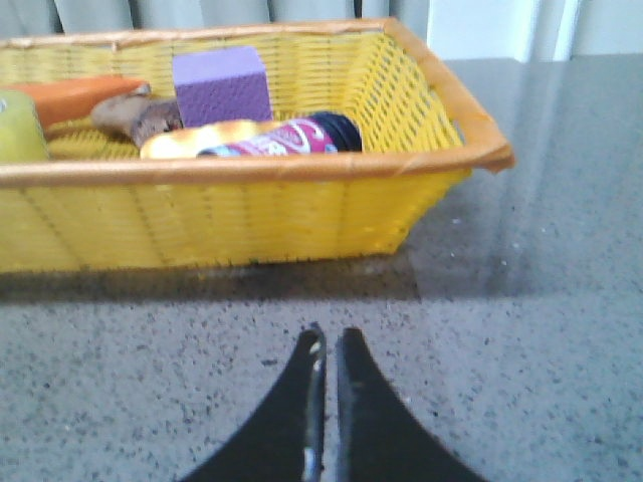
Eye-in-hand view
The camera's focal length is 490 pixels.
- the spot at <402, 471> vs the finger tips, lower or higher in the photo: lower
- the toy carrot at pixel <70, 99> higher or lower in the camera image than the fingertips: higher
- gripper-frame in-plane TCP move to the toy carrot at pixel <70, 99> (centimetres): left: 19, up: 3
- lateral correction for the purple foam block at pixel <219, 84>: left
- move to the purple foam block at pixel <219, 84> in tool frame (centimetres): left: 6, up: 5, forward: 23
